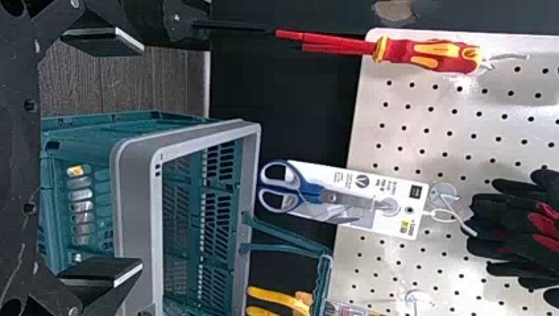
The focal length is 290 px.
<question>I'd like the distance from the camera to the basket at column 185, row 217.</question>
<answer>40.8 centimetres</answer>
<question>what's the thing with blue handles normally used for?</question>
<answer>It's a pair of scissors, used for cutting things like paper or packaging.</answer>
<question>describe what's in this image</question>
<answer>A sideways view of a white pegboard with packaged blue-handled scissors, a red and yellow screwdriver and dark gloves hanging on it, next to a teal and grey plastic basket.</answer>
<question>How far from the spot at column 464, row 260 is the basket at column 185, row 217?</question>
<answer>40.7 centimetres</answer>
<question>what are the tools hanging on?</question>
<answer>a white pegboard with hooks</answer>
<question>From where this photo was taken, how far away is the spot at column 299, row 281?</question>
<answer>53.8 centimetres</answer>
